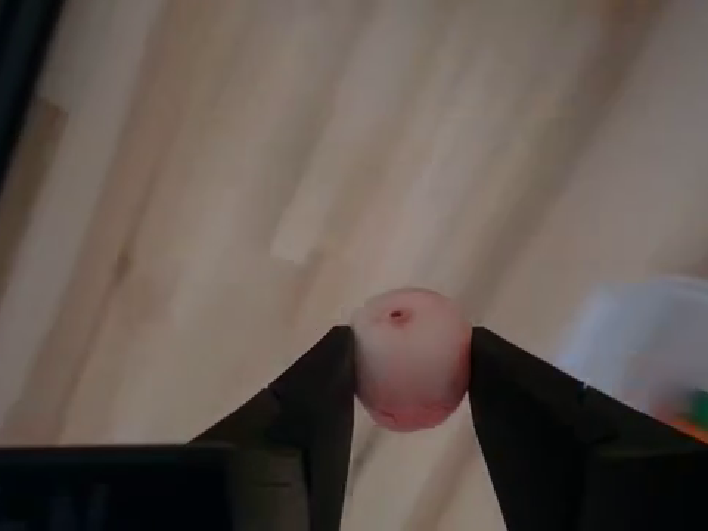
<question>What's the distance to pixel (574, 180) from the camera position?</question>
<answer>276 mm</answer>
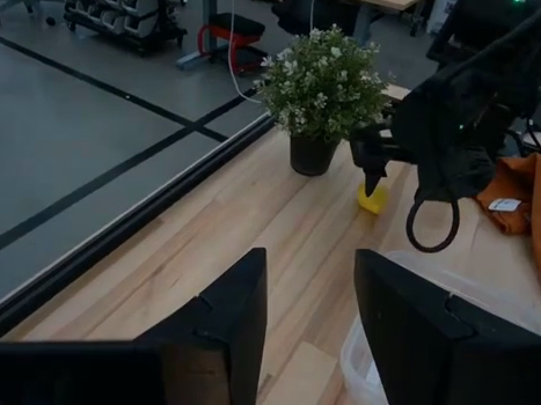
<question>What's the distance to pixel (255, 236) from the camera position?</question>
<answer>510 mm</answer>
